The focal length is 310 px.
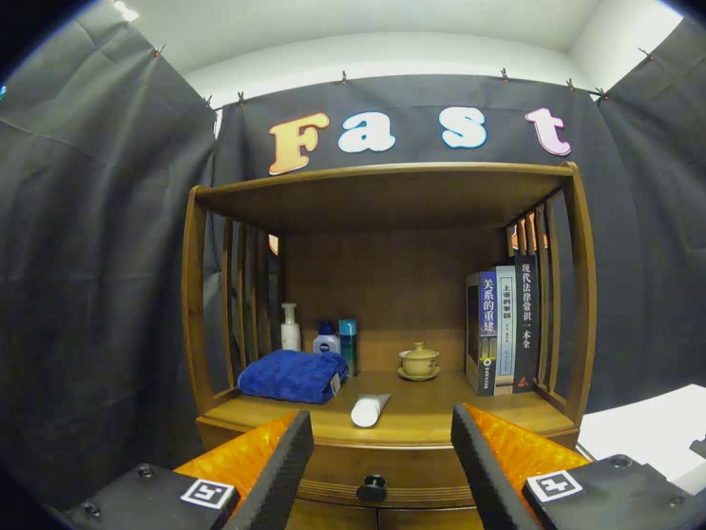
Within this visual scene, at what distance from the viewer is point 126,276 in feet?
3.11

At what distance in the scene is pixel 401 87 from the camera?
165.9 centimetres

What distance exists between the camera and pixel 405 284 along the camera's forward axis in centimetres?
78.1

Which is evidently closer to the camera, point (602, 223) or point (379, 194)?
point (379, 194)

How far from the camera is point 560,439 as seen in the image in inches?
11.70

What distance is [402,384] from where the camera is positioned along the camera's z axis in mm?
624

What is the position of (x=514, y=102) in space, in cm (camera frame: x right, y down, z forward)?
(95.2, -118.6, 148.7)

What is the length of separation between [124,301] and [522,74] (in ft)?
8.62

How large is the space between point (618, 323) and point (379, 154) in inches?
65.11

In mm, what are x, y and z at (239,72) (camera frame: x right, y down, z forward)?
(-973, -1829, 1973)

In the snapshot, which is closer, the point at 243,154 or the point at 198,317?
the point at 198,317

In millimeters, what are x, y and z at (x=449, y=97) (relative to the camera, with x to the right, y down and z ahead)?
(552, -1187, 1578)

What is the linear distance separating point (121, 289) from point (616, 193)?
8.002 ft

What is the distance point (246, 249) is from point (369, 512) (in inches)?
26.11

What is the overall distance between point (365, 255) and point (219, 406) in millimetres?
542

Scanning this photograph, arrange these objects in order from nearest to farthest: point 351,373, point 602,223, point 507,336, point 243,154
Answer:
point 507,336, point 351,373, point 602,223, point 243,154

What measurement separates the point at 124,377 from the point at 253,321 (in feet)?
2.18

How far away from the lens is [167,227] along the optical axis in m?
1.23

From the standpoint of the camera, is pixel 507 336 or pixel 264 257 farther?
pixel 264 257

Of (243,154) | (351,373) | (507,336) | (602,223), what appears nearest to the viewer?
(507,336)

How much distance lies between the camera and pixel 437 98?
5.225ft

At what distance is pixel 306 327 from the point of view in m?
0.83

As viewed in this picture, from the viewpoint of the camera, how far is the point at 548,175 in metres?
0.40
